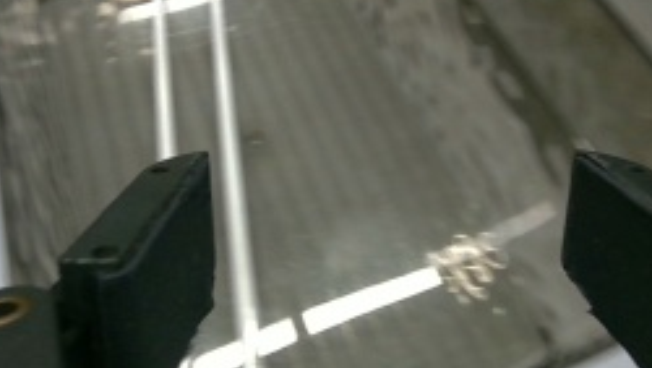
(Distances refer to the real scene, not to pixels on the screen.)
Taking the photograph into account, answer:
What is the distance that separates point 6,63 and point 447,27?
0.499ft

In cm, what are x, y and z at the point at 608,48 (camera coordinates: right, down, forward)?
(10.0, -4.8, 19.4)

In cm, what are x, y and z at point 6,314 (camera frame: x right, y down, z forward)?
(-3.8, 1.5, 6.9)

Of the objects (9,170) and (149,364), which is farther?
(9,170)

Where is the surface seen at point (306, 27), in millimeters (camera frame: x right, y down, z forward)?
(-10, -78, 277)

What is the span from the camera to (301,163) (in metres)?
0.24

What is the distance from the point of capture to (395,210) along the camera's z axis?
23.0 cm

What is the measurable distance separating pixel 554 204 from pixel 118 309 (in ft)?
0.49

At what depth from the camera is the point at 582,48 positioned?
0.676 ft

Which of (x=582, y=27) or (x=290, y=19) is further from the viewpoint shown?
(x=290, y=19)

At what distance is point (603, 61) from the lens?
19.8cm

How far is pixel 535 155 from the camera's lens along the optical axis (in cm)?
18.1

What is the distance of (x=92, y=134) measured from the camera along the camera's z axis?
0.785 ft

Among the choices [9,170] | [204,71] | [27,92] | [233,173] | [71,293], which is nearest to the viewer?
[71,293]

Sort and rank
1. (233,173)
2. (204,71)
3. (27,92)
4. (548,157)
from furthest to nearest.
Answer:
1. (204,71)
2. (233,173)
3. (27,92)
4. (548,157)

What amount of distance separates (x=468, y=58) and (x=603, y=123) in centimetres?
5.8

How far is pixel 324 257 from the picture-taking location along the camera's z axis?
0.22 metres

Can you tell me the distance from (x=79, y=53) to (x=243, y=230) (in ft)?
0.39

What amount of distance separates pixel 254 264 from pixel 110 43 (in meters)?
0.13

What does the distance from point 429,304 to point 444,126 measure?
0.07 metres

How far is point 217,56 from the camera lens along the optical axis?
0.26 m

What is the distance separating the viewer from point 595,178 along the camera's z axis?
0.09 metres
